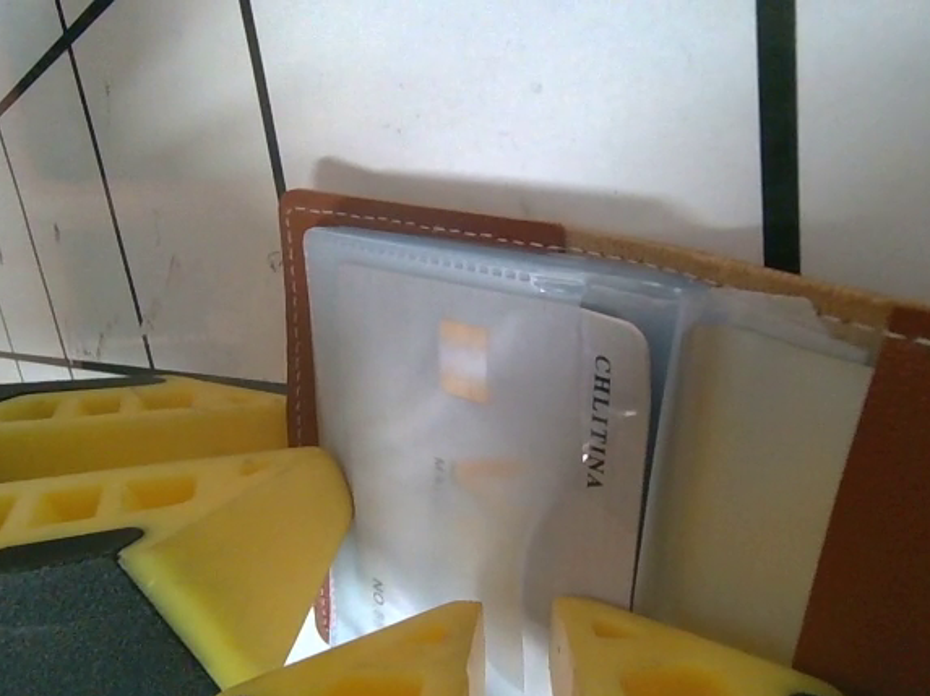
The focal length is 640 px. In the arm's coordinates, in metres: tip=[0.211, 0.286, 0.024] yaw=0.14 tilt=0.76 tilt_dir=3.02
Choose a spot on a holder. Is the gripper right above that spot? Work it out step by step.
Holder: pixel (929, 489)
Going straight down, the gripper lands at: (534, 622)
Error right in the image ≈ 0.045 m
Error up in the image ≈ 0.035 m
Image right, in the arm's axes = (cos(yaw), sin(yaw)) = (cos(0.14), sin(0.14)) = (0.990, 0.140)
Image up, in the arm's axes = (-sin(yaw), cos(yaw)) = (-0.140, 0.990)
Move = error right · image right + error up · image up = 0.045 · (0.990, 0.140) + 0.035 · (-0.140, 0.990) = (0.040, 0.041) m
Goal = tip + move = (0.211, 0.286) + (0.040, 0.041) = (0.251, 0.327) m
Length of the move = √(0.040² + 0.041²) = 0.057 m
Lined up (within 0.02 m)? 0.057 ≥ 0.02, so no
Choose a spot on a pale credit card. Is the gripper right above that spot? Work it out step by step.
Pale credit card: pixel (476, 440)
Going straight down, the gripper lands at: (534, 622)
Error right in the image ≈ -0.010 m
Error up in the image ≈ 0.027 m
Image right, in the arm's axes = (cos(yaw), sin(yaw)) = (cos(0.14), sin(0.14)) = (0.990, 0.140)
Image up, in the arm's axes = (-sin(yaw), cos(yaw)) = (-0.140, 0.990)
Move = error right · image right + error up · image up = -0.010 · (0.990, 0.140) + 0.027 · (-0.140, 0.990) = (-0.014, 0.025) m
Goal = tip + move = (0.211, 0.286) + (-0.014, 0.025) = (0.197, 0.311) m
Length of the move = √((-0.014)² + 0.025²) = 0.029 m
Lined up (within 0.02 m)? 0.029 ≥ 0.02, so no
